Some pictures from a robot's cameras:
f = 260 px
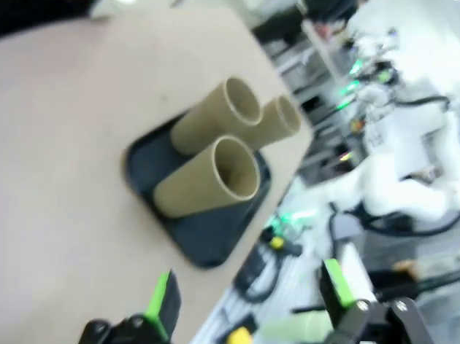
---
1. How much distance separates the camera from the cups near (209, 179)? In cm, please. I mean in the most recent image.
32.0 centimeters
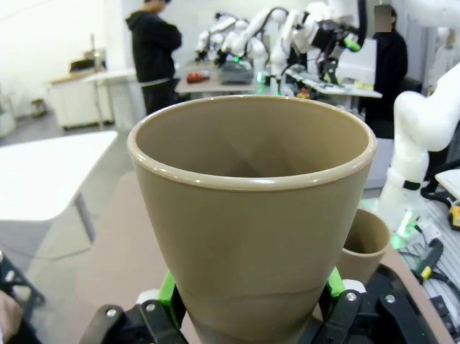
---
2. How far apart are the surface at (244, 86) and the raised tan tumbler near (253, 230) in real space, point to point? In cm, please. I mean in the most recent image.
182.6 centimeters
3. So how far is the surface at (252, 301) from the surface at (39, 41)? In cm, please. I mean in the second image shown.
568.7 centimeters
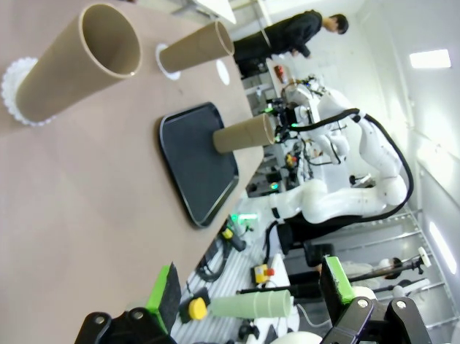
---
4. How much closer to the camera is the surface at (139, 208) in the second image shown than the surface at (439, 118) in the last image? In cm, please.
205.5 centimeters
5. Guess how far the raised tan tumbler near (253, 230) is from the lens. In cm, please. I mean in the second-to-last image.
6.0 centimeters
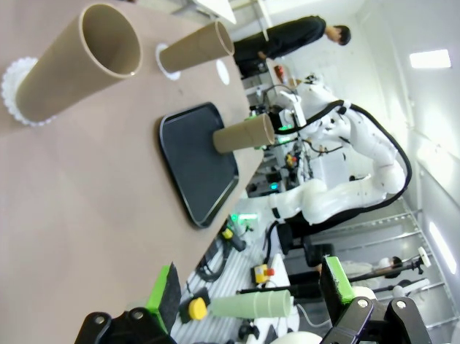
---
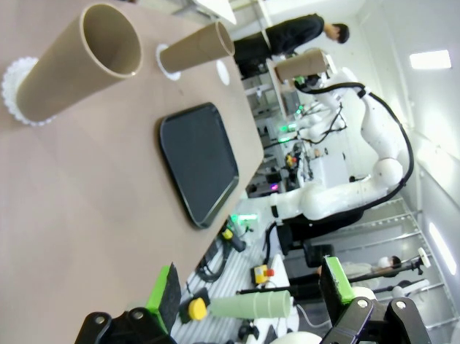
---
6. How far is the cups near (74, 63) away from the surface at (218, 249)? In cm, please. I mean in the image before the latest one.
84.9 centimeters
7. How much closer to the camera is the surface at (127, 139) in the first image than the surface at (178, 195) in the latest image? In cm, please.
12.5 centimeters
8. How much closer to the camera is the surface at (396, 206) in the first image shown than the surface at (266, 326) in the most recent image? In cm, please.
31.8 centimeters
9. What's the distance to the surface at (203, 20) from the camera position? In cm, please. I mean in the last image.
333.7 centimeters
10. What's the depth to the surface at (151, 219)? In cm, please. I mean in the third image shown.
45.1 centimeters
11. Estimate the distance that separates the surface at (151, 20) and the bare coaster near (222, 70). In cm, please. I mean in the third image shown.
41.4 centimeters
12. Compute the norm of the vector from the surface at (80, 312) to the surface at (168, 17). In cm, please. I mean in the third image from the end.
73.0 centimeters
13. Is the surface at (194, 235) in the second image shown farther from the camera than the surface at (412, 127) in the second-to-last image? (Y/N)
N
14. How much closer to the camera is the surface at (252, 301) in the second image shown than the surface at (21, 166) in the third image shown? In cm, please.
17.0 centimeters
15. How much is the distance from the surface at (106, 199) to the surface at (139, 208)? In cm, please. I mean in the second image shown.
175.3 centimeters
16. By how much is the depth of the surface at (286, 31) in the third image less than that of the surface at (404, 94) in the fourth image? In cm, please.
112.0 centimeters
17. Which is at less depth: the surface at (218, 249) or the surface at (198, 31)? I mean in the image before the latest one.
The surface at (198, 31)
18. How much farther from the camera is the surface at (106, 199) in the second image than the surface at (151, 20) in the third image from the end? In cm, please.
152.6 centimeters
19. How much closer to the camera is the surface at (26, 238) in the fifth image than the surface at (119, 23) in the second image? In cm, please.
266.5 centimeters
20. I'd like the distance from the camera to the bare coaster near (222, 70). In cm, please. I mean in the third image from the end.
95.4 centimeters
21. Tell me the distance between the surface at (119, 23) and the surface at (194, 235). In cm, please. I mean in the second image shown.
372.9 centimeters
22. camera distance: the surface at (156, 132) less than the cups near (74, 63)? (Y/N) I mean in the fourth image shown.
N
